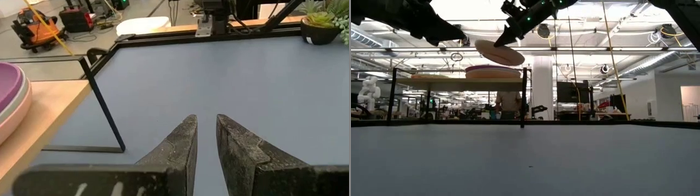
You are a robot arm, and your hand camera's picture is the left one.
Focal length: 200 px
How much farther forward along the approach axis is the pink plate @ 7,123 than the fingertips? 59 mm.
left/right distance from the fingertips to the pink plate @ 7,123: Left 172 mm.
